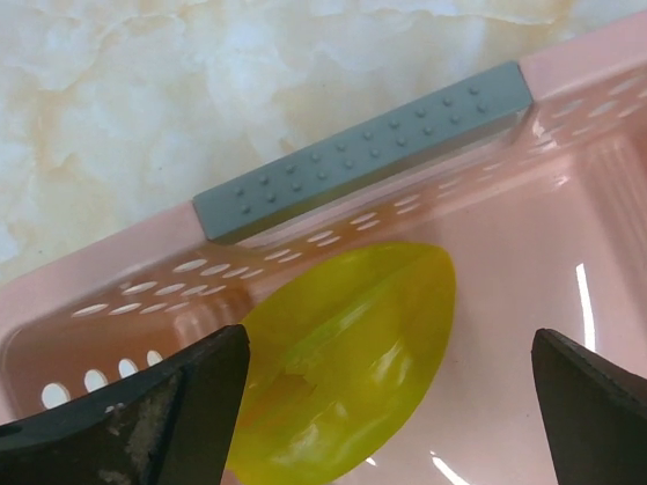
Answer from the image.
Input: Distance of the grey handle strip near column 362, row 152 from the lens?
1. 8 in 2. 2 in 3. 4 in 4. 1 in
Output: 3. 4 in
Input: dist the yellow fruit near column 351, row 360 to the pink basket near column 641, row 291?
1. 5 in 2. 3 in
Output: 1. 5 in
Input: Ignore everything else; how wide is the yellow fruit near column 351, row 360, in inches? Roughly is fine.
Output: 2 in
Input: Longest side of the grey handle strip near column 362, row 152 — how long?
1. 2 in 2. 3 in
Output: 2. 3 in
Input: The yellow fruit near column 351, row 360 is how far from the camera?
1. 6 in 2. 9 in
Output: 1. 6 in
